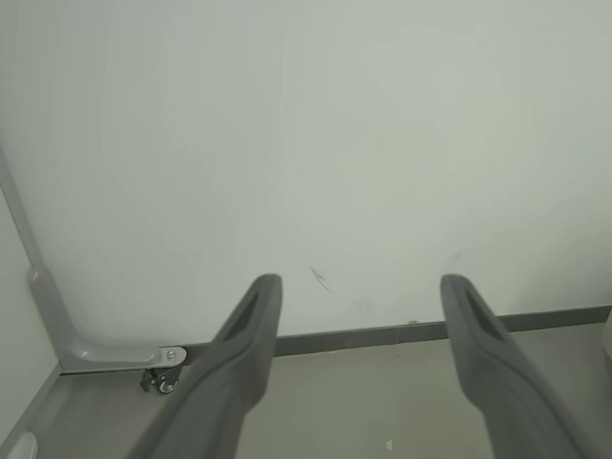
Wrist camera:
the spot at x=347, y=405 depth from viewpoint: 678 mm
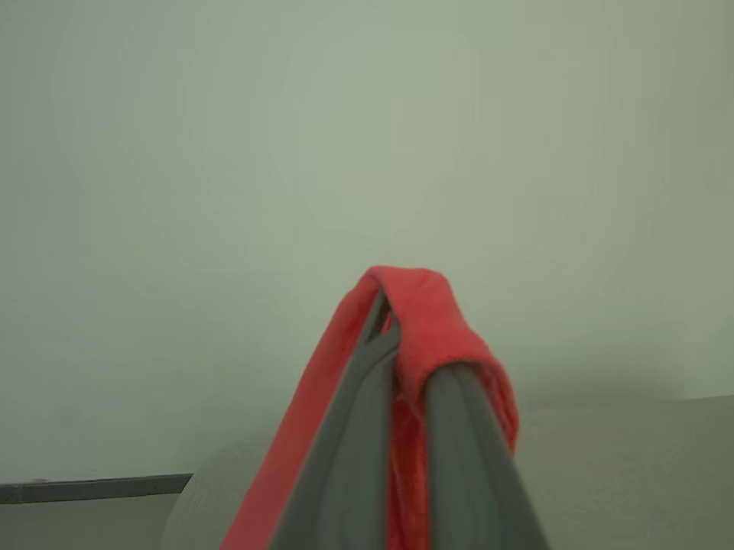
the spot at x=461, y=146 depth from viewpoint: 482 mm
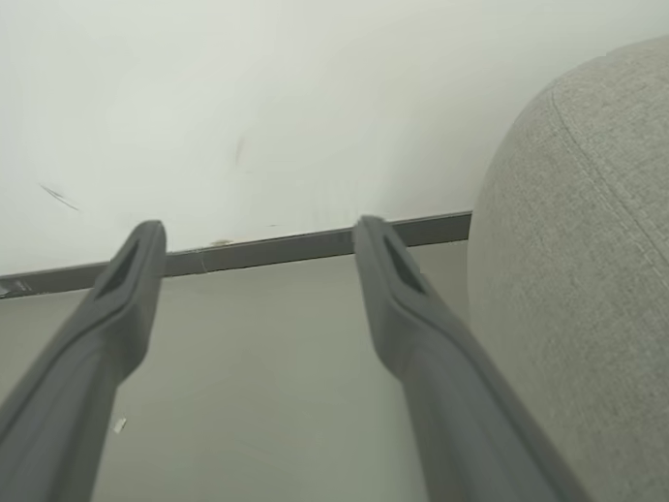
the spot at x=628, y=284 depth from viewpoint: 202 mm
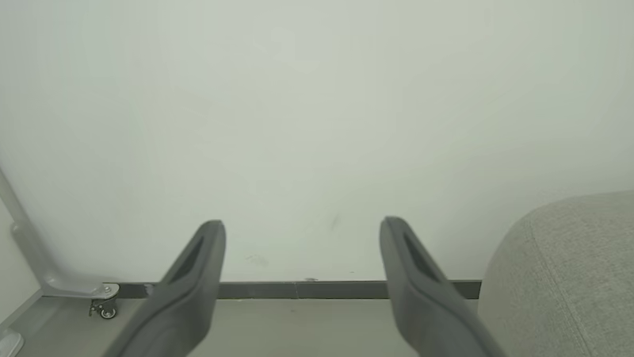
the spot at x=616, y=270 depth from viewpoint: 307 mm
